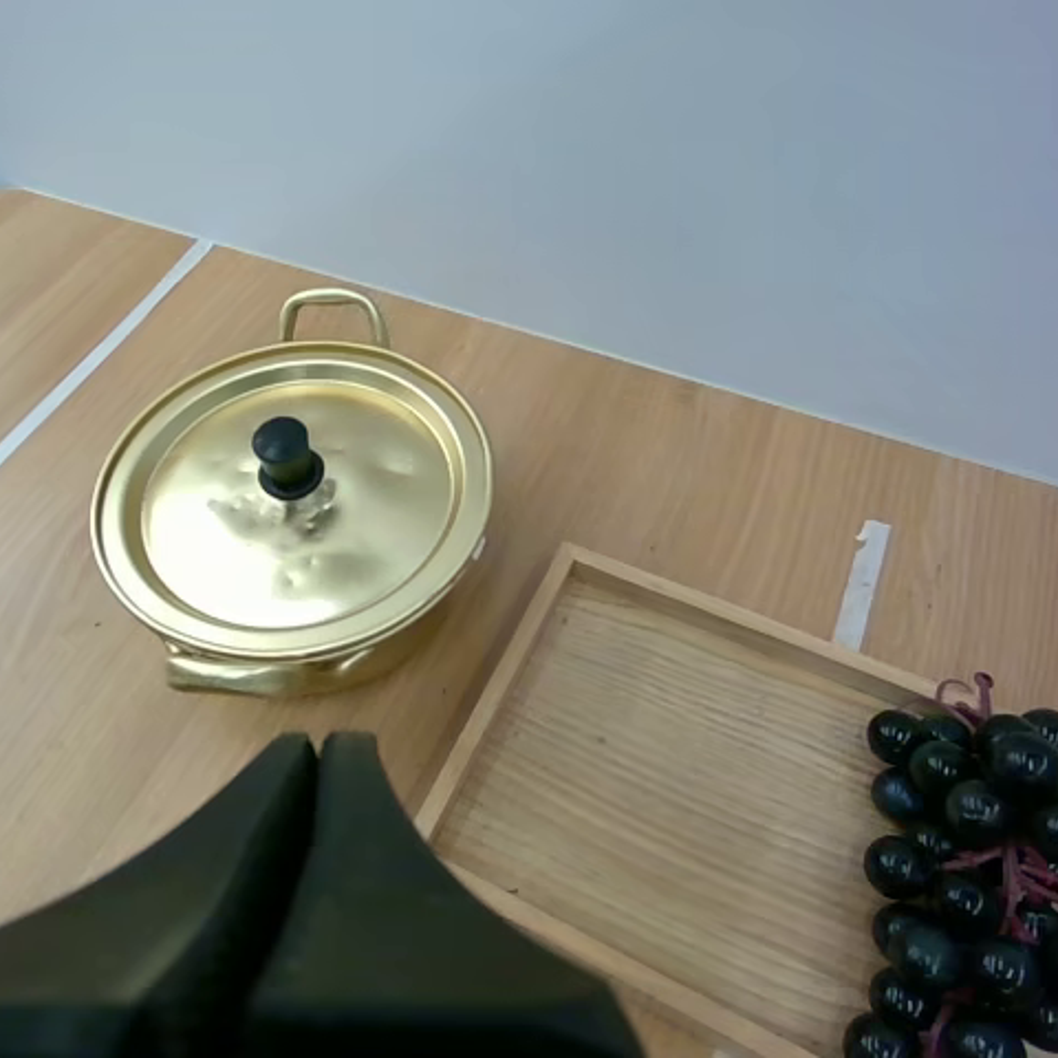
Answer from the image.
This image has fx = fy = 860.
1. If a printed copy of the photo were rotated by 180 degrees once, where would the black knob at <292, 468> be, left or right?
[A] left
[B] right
[B] right
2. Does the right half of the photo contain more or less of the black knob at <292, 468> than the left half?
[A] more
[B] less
[B] less
